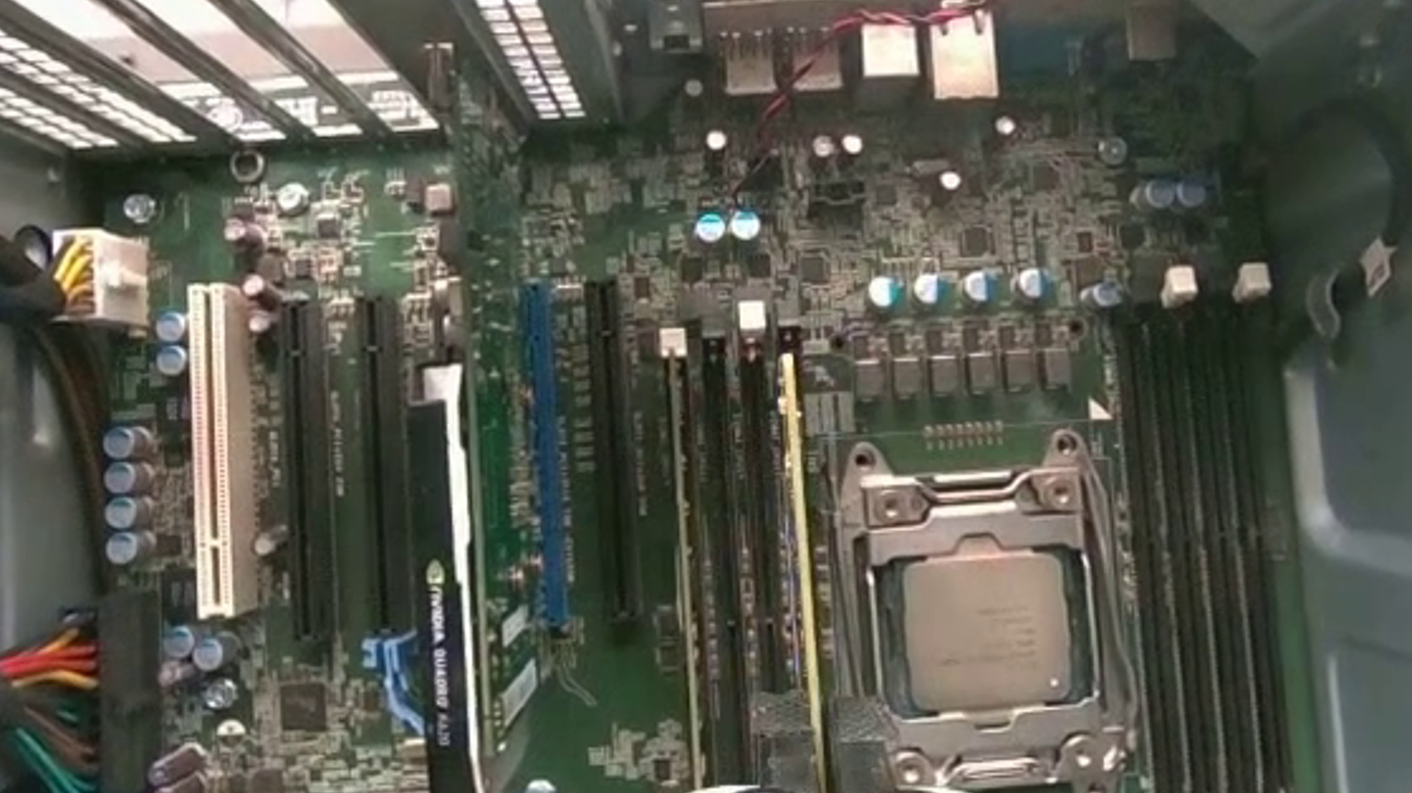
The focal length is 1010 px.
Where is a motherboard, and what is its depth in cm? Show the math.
Location: (617, 471)
Edge pixels: (110, 524), (1274, 446)
Size in pixels = sqrt((1274 - 110)**2 + (524 - 446)**2) = 1167 px
Real size ~ 31.4 cm
Distance from the camera = focal length * real size / size in pixels = 1010 * 31.4 / 1167 = 27.2 cm
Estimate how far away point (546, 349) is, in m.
0.27
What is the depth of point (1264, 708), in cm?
27.1
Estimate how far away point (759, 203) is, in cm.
27.8
